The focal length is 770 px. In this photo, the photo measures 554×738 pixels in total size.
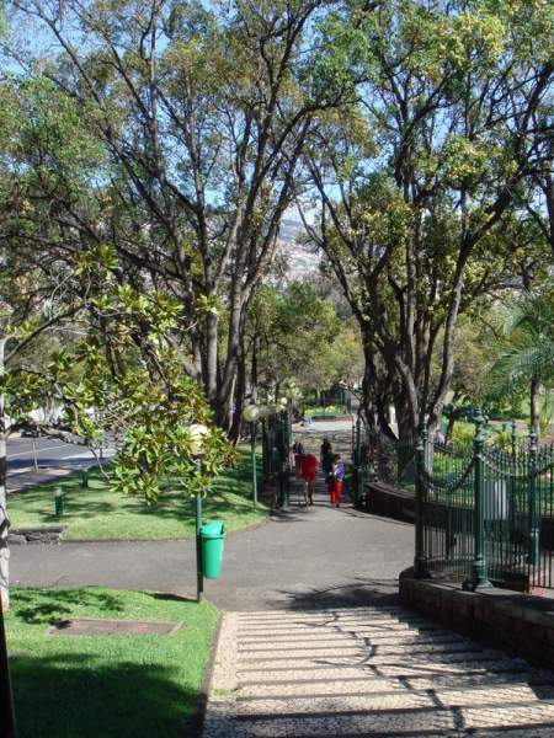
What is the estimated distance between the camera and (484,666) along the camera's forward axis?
7.23 m

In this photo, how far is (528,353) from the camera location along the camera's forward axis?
1207 centimetres

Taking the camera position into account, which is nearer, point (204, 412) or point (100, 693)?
point (100, 693)

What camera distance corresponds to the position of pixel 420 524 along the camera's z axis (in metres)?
10.6

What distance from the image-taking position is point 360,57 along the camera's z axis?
1603 centimetres

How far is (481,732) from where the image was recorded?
512 centimetres

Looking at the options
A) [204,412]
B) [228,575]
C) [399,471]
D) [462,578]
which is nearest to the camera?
[204,412]

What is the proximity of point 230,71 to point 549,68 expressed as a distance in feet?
25.6

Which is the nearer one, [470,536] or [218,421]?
[470,536]

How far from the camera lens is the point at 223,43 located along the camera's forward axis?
62.6ft

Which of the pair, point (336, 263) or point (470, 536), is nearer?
point (470, 536)

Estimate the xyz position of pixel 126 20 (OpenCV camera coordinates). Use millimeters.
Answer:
(-3886, -8993, 19875)

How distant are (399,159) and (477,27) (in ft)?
11.6

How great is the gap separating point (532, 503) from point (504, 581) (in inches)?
39.1

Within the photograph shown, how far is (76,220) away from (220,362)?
23.1 m

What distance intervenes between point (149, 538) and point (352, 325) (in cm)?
3904

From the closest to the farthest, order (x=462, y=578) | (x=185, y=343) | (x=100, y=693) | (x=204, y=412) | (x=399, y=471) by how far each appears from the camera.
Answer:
(x=100, y=693) → (x=204, y=412) → (x=462, y=578) → (x=399, y=471) → (x=185, y=343)

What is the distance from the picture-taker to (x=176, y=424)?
795 cm

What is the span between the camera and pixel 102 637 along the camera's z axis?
8047mm

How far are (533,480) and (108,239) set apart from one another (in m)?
15.8

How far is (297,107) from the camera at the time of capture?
20875 mm

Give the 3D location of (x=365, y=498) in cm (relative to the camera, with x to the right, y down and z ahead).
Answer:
(236, 348, 2066)

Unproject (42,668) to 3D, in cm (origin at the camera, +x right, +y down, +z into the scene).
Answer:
(-202, 259, 666)
